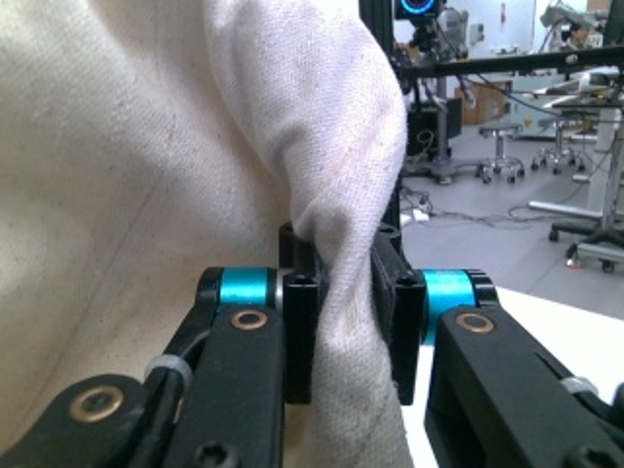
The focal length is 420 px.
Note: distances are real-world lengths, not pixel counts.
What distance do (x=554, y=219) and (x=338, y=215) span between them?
3.120 m

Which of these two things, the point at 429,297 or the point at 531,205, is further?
the point at 531,205

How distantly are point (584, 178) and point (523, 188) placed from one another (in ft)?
1.649

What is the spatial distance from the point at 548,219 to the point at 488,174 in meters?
0.969

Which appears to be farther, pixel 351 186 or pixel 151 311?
pixel 151 311

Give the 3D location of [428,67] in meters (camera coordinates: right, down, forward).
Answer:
(0.362, -0.522, 1.335)

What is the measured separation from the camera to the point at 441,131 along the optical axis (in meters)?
4.185

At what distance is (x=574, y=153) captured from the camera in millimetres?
3854

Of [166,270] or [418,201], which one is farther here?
[418,201]

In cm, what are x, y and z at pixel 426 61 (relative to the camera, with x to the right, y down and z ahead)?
(35.8, -54.4, 134.4)

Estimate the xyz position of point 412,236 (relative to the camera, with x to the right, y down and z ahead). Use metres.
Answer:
(0.649, 0.019, 2.781)

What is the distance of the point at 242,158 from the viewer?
0.143 meters

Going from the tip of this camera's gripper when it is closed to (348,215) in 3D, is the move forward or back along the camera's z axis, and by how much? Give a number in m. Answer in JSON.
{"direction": "back", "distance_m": 0.029}

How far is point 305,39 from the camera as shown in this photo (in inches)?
3.73

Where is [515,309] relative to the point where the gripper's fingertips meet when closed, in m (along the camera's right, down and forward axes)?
(0.332, 0.117, 0.599)

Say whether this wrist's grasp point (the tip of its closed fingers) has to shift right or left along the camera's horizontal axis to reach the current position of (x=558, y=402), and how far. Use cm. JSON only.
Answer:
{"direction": "right", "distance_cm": 2.8}

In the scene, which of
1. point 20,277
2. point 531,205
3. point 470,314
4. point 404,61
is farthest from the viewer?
point 531,205

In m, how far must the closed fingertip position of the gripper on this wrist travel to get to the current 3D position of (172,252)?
0.067

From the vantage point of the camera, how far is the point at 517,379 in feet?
0.202

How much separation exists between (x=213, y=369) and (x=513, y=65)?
1.336 m

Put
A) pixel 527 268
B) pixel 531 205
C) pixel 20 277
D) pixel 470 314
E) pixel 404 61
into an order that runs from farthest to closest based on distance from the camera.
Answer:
pixel 531 205 > pixel 527 268 > pixel 404 61 > pixel 20 277 > pixel 470 314

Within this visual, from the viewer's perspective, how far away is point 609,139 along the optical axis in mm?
2440

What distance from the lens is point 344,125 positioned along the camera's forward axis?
92 mm

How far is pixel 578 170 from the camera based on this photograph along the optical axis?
3.676 meters

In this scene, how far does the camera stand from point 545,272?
7.134 ft

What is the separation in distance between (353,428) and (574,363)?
0.620m
